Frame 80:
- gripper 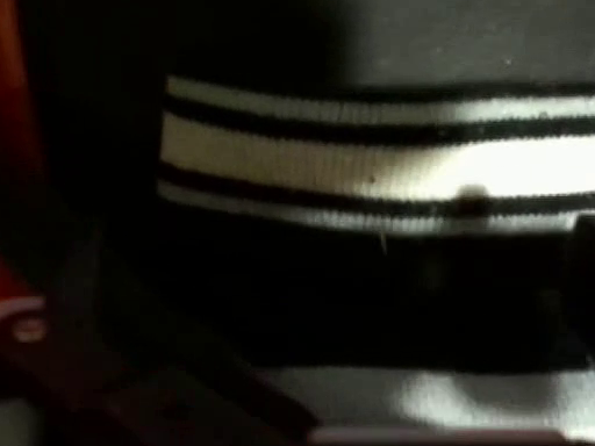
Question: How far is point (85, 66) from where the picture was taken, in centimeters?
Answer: 27.6 cm.

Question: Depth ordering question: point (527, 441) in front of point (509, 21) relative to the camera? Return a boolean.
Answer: True

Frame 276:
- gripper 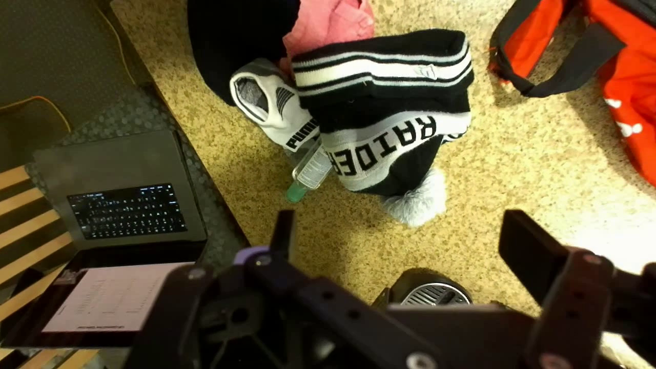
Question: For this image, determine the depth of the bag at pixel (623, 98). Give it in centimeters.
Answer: 36.3 cm.

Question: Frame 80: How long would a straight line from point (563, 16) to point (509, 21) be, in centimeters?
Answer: 1.7 cm.

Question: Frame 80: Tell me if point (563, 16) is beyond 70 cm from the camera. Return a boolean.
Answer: False

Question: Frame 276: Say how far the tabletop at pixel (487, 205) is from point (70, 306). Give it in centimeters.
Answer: 82.0 cm.

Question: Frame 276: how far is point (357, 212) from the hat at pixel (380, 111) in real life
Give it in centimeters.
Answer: 18.5 cm.

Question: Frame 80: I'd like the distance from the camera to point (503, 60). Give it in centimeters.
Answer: 29.2 cm.

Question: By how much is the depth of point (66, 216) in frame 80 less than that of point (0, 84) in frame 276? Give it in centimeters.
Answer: 143.4 cm.

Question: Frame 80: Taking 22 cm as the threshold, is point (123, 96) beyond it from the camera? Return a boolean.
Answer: True

